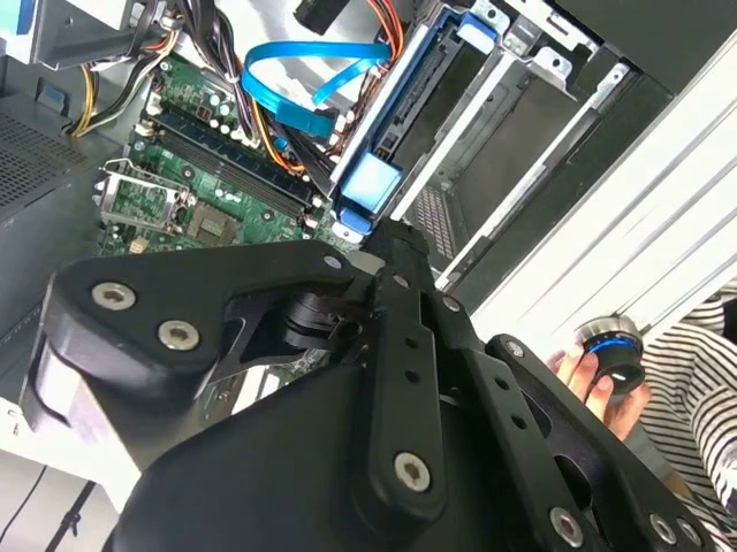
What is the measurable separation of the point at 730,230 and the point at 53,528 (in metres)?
1.71

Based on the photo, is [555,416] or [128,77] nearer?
[555,416]

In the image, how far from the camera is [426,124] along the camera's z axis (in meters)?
0.22

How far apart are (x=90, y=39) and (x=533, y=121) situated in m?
0.26

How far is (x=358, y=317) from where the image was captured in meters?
0.11

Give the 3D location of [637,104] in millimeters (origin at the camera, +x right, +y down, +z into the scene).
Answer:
(115, -72, 192)

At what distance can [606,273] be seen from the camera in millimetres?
439

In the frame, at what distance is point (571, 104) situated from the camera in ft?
0.73

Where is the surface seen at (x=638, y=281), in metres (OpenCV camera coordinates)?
(0.264, 0.007, 0.440)

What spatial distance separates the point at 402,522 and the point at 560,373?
17.69 inches

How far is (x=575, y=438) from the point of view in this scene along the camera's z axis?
98 mm

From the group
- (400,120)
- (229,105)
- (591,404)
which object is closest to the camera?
(400,120)

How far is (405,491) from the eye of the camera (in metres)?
0.06

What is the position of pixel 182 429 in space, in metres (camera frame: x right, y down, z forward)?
(-0.028, 0.024, 0.070)

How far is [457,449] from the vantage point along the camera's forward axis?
0.269ft

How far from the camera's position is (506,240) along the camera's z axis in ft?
0.76

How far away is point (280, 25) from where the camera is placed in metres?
0.34

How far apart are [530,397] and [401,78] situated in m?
0.17

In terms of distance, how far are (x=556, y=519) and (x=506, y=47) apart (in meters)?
0.19

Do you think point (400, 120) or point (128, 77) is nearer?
point (400, 120)

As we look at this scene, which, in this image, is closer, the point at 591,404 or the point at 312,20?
the point at 312,20

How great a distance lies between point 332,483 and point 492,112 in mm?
349

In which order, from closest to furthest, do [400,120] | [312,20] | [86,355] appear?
1. [86,355]
2. [312,20]
3. [400,120]
